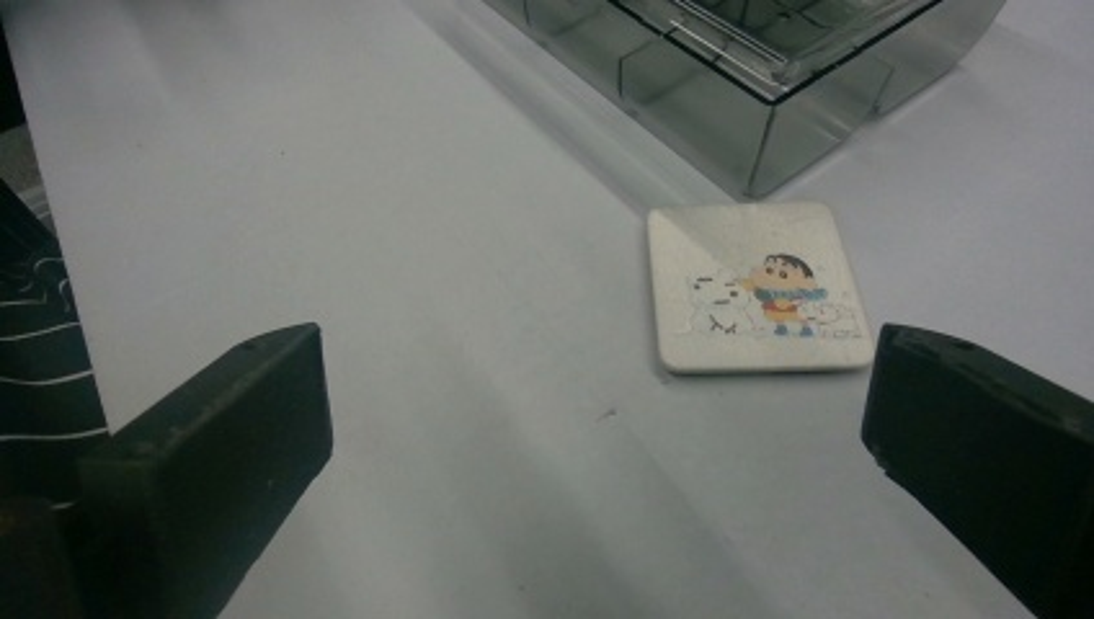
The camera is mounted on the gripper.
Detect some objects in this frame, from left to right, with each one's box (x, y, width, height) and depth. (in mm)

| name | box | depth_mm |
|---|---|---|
| clear plastic box | [485, 0, 519, 196] | 147 |
| white square coaster | [648, 204, 227, 170] | 166 |

